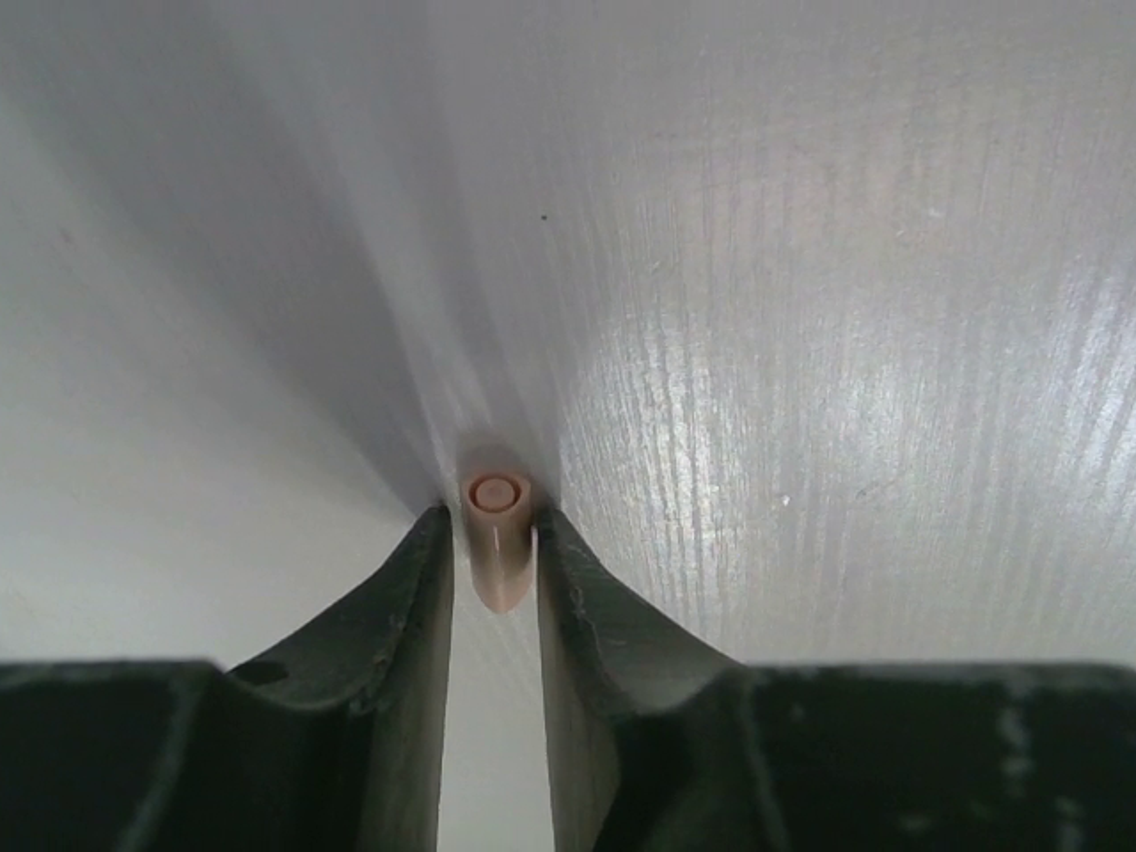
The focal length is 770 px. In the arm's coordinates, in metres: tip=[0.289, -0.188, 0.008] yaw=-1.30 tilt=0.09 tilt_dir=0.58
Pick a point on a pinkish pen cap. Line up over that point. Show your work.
Pinkish pen cap: pixel (499, 556)
Going straight down, the gripper lands at: (494, 519)
Offset right in the picture ~ 0.001 m
Offset up in the picture ~ -0.003 m
Picture right, in the arm's axes = (cos(yaw), sin(yaw)) = (cos(-1.30), sin(-1.30)) = (0.267, -0.964)
Picture up, in the arm's axes = (-sin(yaw), cos(yaw)) = (0.964, 0.267)
Move = offset right * picture right + offset up * picture up = 0.001 * (0.267, -0.964) + (-0.003) * (0.964, 0.267) = (-0.003, -0.002) m
New position = tip + move = (0.289, -0.188) + (-0.003, -0.002) = (0.286, -0.190) m
Length of the move = sqrt((-0.003)**2 + (-0.002)**2) = 0.004 m
Lined up before the move (within 0.02 m)? 0.004 < 0.02, so yes
